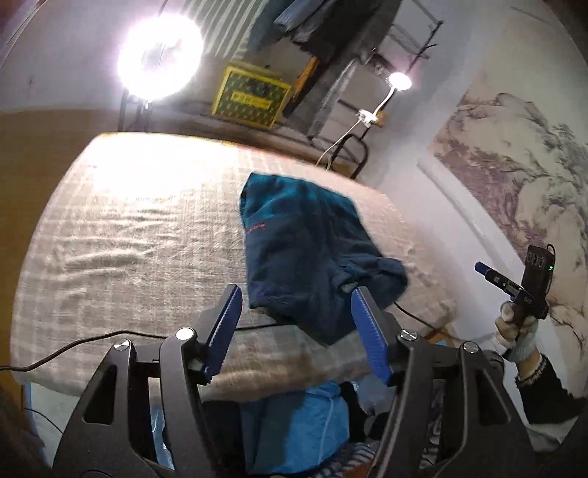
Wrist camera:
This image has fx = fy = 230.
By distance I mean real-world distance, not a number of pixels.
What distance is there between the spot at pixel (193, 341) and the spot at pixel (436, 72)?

roughly 189.5cm

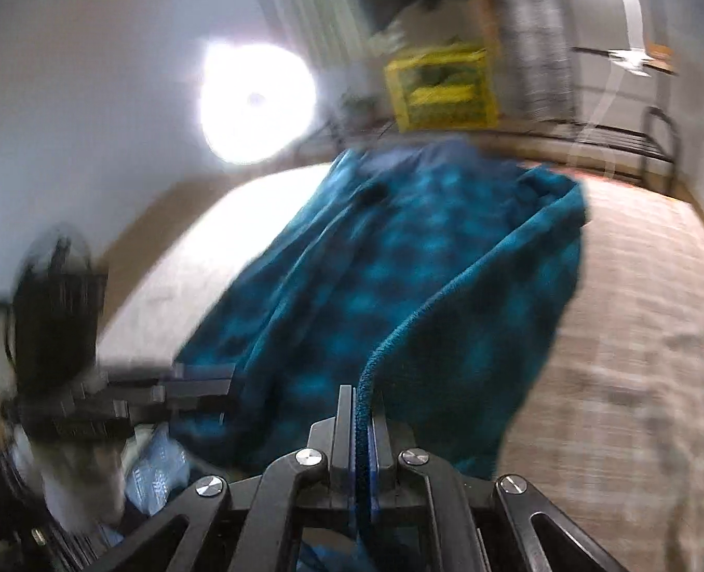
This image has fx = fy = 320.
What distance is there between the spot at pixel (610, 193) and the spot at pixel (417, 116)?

roughly 75.1cm

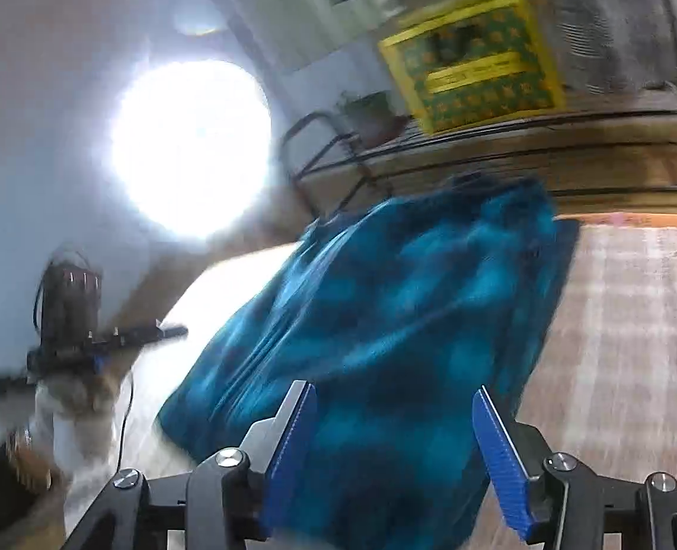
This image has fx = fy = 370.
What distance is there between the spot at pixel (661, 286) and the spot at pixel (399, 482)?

roughly 21.1cm

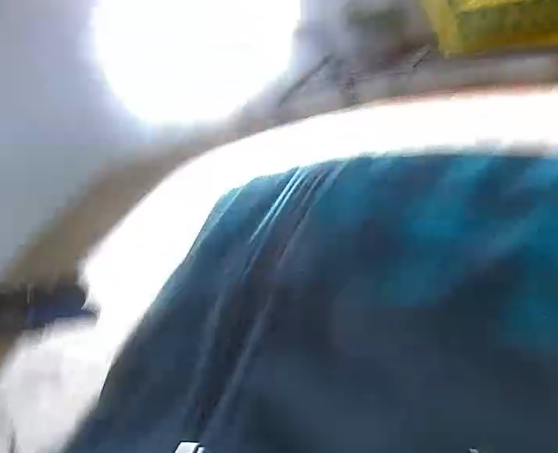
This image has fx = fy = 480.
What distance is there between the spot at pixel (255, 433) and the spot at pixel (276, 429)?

roughly 1.1cm

